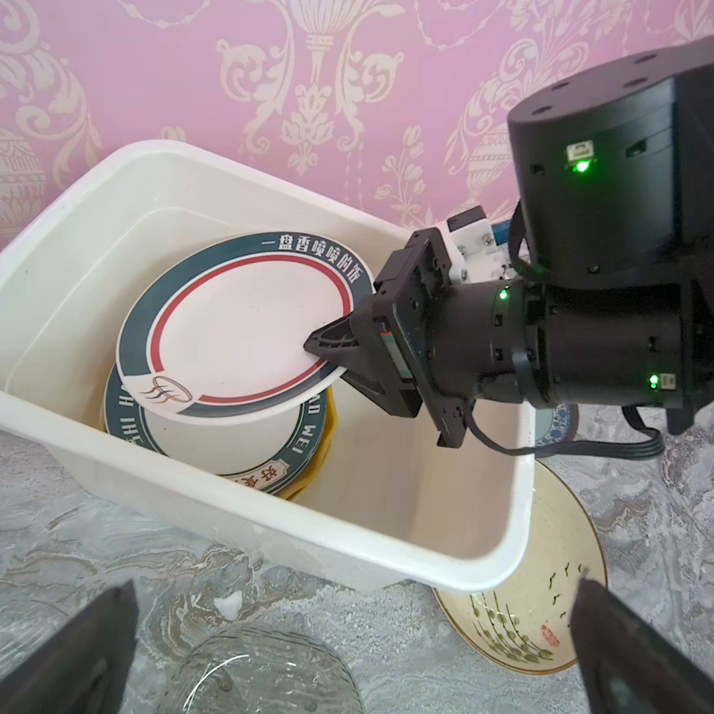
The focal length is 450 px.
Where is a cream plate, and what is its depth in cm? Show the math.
Position in the image: (512, 619)
Edge pixels: (482, 654), (590, 521)
Apparent size = √((590 − 482)² + (654 − 521)²) = 171 px
Actual size ≈ 15.9 cm
Distance from the camera = focal length × actual size ÷ apparent size = 450 × 15.9 ÷ 171 = 41.8 cm
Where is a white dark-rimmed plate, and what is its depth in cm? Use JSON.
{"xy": [214, 361], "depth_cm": 30.8}
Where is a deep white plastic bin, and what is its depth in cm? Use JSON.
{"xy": [10, 359], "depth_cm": 26.7}
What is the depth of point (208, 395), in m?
0.286
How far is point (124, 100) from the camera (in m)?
0.376
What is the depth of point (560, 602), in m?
0.405
